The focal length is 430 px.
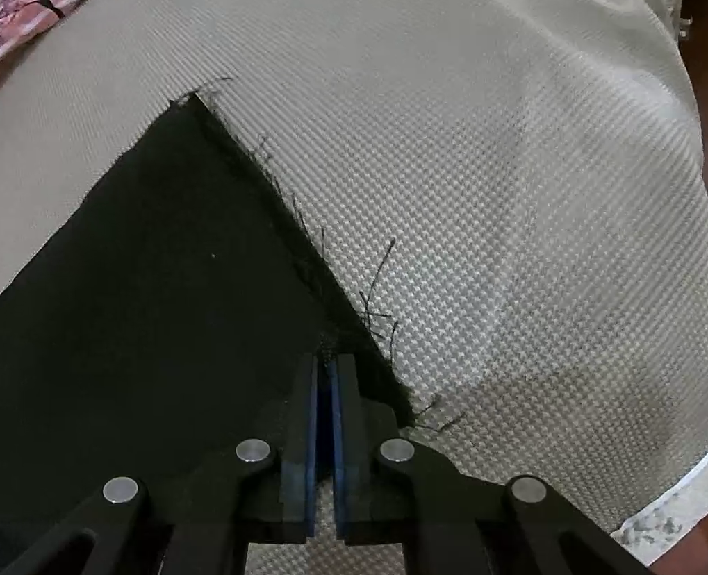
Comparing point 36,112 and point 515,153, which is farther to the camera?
point 36,112

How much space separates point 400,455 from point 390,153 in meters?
0.118

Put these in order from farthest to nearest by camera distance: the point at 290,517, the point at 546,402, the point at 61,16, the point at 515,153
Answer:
the point at 61,16
the point at 515,153
the point at 546,402
the point at 290,517

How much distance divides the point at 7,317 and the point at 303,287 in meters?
0.201

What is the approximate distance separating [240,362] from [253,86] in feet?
0.443

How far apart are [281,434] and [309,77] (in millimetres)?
161

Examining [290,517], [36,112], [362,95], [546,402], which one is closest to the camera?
[290,517]

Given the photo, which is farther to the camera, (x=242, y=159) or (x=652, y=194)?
(x=242, y=159)

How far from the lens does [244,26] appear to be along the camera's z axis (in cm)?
21.3

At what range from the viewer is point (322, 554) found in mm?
128

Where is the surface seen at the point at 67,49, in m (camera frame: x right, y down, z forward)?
(-0.266, -0.219, 0.288)

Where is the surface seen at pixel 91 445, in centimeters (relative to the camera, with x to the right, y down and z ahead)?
(-11.8, 7.5, 16.0)

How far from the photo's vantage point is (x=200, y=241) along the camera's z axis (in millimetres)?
173

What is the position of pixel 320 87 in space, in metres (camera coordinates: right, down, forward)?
(-0.014, -0.091, 0.181)

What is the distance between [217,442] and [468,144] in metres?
0.148

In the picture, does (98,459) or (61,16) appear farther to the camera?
(61,16)

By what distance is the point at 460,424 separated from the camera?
132 mm

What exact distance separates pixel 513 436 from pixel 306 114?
154 millimetres

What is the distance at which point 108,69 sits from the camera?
246mm

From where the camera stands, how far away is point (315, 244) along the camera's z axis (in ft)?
0.526

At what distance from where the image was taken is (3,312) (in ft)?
0.669

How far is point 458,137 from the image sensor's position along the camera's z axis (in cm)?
15.7

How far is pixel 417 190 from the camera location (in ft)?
0.512
